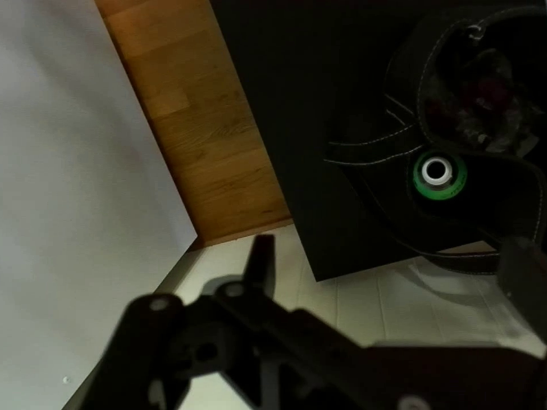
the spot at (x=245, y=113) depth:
119.1 centimeters
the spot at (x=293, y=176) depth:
76.3 centimeters
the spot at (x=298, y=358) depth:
8.4 centimeters
